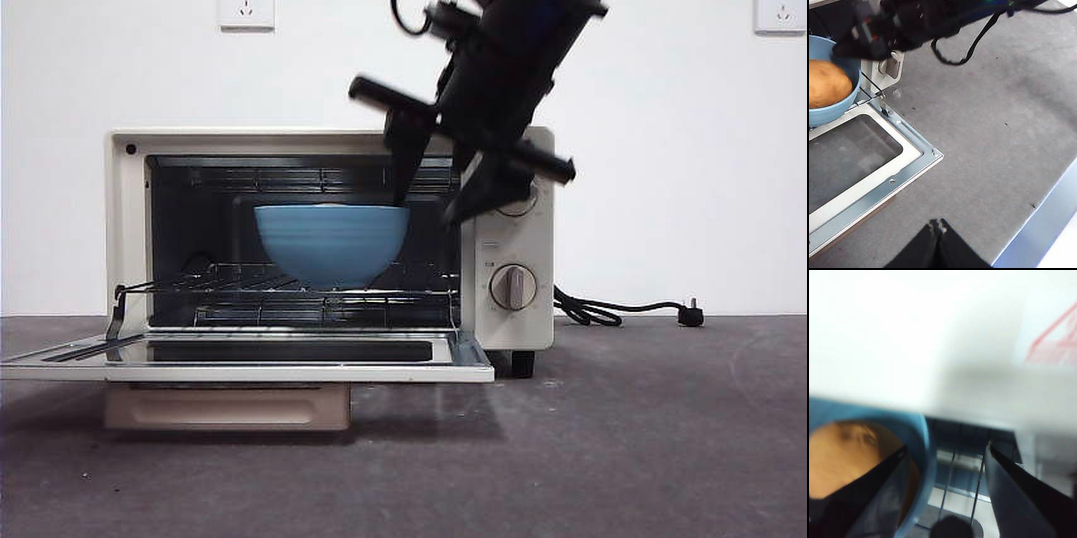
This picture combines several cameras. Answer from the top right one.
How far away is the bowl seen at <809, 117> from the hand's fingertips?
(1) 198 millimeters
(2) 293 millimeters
2

